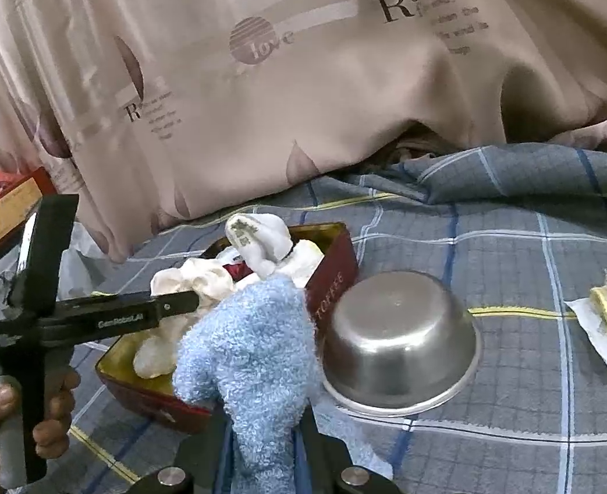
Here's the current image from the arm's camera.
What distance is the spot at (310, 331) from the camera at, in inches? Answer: 4.5 in
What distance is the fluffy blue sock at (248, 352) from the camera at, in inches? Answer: 3.9 in
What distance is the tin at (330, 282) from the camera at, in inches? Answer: 12.4 in
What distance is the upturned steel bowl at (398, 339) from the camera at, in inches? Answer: 8.3 in
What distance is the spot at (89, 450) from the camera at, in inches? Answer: 9.6 in
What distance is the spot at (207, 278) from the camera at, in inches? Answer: 10.8 in
